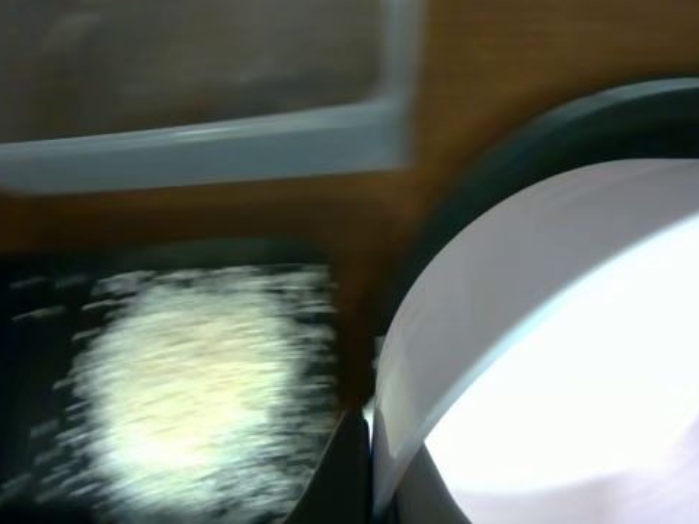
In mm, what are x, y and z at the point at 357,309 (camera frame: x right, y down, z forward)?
(6, 29, 294)

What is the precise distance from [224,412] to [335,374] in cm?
7.5

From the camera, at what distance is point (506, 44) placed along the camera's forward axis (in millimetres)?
304

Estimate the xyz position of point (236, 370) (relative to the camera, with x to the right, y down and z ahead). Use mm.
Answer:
(-71, 68, 304)

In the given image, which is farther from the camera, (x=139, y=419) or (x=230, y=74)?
(x=230, y=74)

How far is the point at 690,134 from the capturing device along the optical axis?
0.847 feet

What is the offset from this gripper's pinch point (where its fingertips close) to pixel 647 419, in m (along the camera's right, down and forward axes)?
(0.079, 0.011, 0.033)

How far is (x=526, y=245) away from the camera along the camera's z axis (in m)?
0.081

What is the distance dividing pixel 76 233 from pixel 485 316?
362mm

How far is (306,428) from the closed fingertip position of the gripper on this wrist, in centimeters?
20.5

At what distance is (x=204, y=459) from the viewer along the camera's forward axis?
0.976 feet

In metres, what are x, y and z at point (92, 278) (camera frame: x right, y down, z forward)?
(-0.180, 0.012, 0.343)

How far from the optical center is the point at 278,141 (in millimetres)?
242

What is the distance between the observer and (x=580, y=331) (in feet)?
0.405

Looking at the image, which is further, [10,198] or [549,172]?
[10,198]

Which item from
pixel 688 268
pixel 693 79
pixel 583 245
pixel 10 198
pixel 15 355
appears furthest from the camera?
pixel 10 198

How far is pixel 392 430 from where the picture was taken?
77 mm

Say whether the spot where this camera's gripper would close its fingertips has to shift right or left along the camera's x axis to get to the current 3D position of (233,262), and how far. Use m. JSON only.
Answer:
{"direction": "left", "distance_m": 0.080}

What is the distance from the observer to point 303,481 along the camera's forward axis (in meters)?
0.280

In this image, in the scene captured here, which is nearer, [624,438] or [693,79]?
[624,438]

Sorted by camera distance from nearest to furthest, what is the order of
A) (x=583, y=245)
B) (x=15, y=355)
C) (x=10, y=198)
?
(x=583, y=245) → (x=15, y=355) → (x=10, y=198)

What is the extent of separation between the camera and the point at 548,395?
0.127m

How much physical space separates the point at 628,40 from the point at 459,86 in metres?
0.108

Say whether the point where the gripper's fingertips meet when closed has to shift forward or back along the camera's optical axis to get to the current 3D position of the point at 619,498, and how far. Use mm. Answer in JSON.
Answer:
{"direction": "forward", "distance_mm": 34}

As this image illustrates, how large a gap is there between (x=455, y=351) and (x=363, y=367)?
0.216 m

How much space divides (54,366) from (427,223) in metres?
0.273
